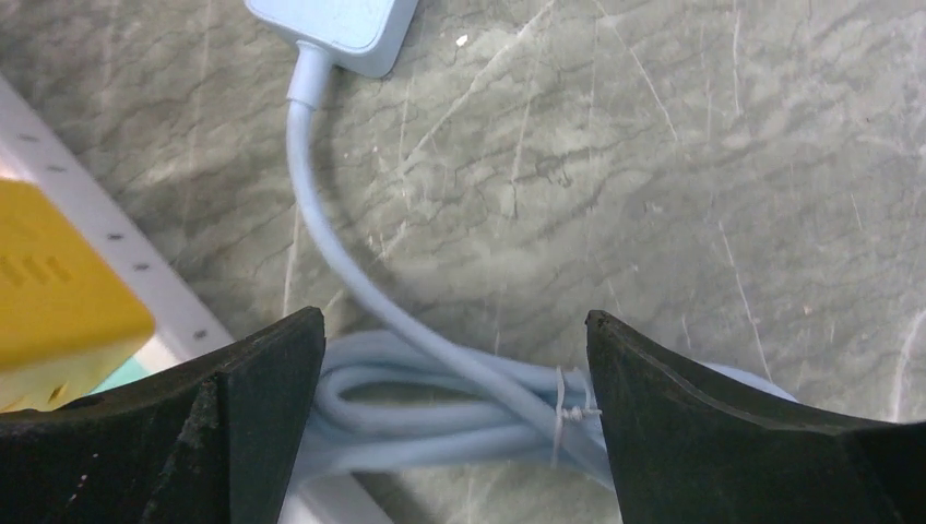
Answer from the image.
1. Which way should a virtual pan shift the view, left or right, so that the yellow cube adapter at column 75, row 319 drifts toward the edge?
Right
2. Should someone behind the camera, looking the same way, grab the yellow cube adapter at column 75, row 319 with their right or left hand to avoid reaching across their body?
Left
3. If the image is revealed gradually from the bottom up, which of the plug at column 355, row 27 or the yellow cube adapter at column 75, row 319 appears last?
The plug
